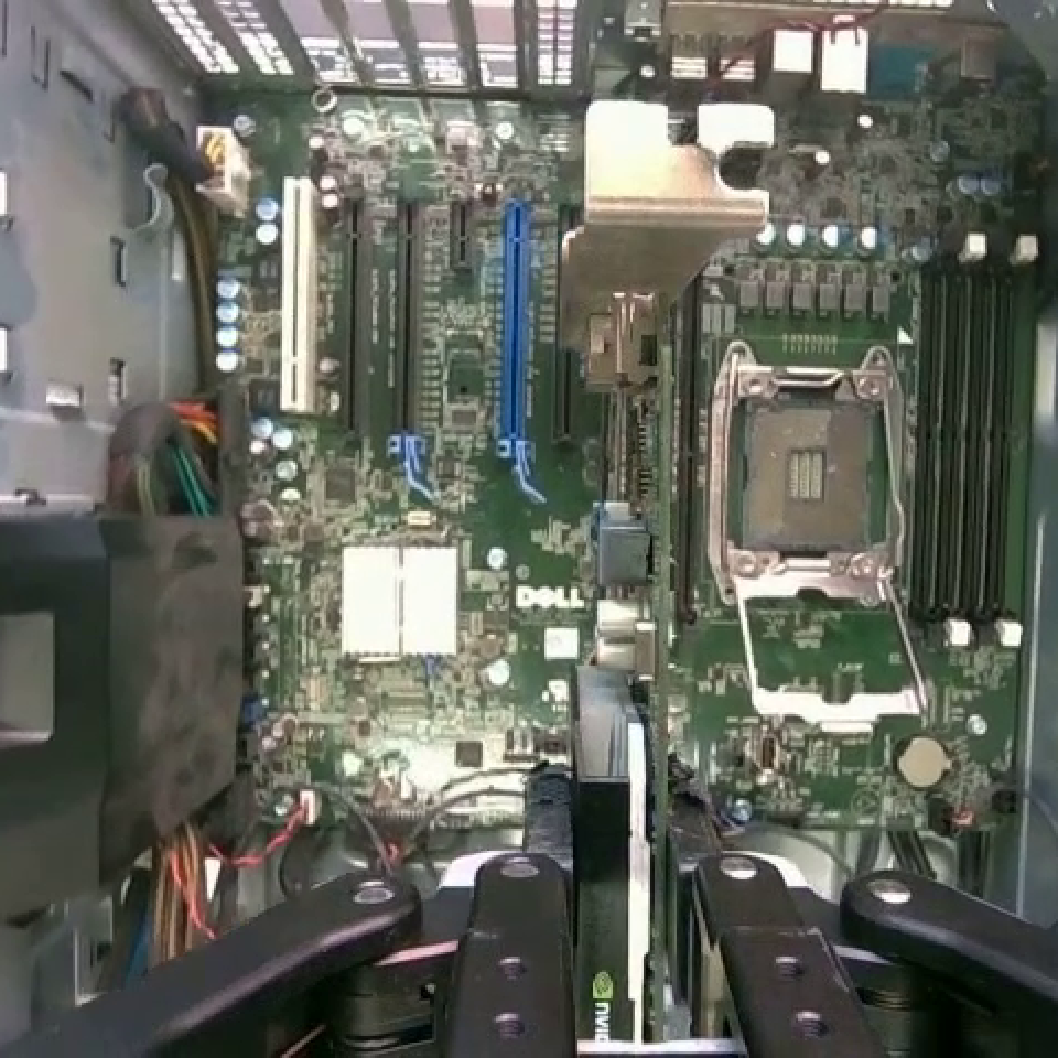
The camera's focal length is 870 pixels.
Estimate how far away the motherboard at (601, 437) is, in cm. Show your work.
Physical size ≈ 30.3 cm
Opposite edges: (252, 437), (1026, 437)
Apparent size = 1026 - 252 = 774 px
Distance = focal length * physical size / apparent size = 870 * 30.3 / 774 = 34.1 cm
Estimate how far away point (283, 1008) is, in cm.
8.4
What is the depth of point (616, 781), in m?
0.134
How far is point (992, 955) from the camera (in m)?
0.087
